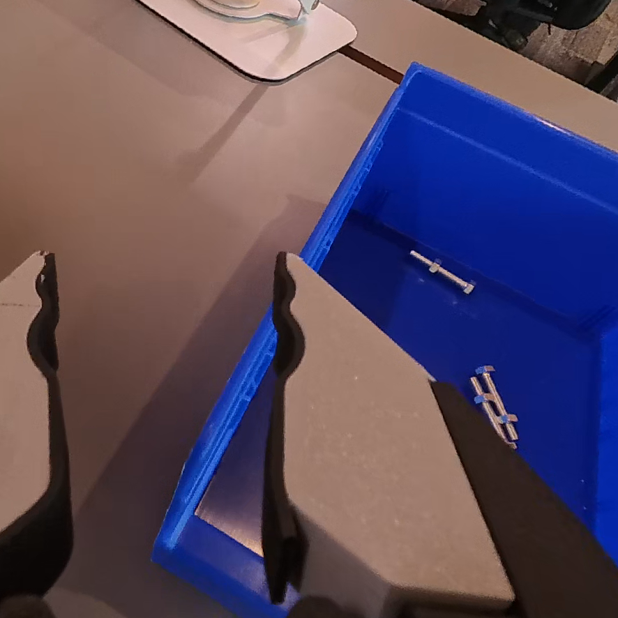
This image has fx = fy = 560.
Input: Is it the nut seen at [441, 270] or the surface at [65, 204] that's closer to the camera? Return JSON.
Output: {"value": "surface at [65, 204]"}
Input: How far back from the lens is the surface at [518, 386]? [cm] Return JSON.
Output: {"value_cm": 37.4}
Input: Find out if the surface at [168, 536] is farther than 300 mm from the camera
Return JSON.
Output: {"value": false}
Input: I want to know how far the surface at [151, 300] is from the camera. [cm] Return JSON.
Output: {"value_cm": 30.7}
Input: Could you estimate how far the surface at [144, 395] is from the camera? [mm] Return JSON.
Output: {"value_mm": 273}
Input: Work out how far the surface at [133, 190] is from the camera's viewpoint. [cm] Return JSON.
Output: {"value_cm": 35.1}
